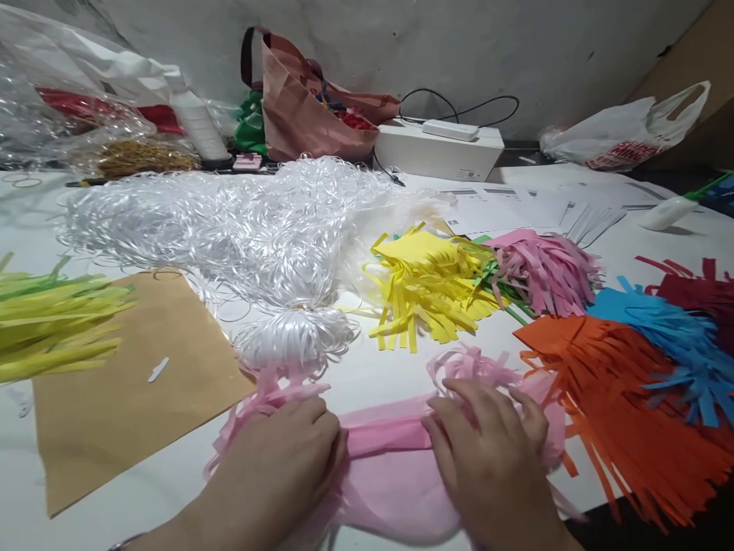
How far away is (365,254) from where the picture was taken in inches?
15.82

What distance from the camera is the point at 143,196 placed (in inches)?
16.22

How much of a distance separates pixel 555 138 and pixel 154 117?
1.25m

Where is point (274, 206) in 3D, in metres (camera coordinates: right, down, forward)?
(-0.158, -0.158, 0.426)

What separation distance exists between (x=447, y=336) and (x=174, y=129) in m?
0.85

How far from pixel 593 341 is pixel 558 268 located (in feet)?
0.47

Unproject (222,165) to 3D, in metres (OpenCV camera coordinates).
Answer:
(-0.384, -0.389, 0.664)

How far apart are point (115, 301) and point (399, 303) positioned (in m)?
0.38

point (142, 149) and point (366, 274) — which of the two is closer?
point (366, 274)

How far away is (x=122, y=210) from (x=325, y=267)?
330mm

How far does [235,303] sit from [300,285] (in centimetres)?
11.4

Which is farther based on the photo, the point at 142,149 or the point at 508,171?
the point at 508,171

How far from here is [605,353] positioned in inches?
11.49

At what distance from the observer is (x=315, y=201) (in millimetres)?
419

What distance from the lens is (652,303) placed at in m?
0.36

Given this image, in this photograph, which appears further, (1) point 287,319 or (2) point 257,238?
(2) point 257,238

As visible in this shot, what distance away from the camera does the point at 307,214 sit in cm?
40.7

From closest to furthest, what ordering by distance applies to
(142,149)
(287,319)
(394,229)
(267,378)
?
(267,378) → (287,319) → (394,229) → (142,149)

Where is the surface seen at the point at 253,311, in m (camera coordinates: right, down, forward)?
(-0.157, 0.065, 0.348)

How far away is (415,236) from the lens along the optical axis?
422 millimetres

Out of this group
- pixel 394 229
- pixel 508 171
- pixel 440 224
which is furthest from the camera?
pixel 508 171

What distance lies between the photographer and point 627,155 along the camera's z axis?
0.72 m

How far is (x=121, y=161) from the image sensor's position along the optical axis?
1.854 ft
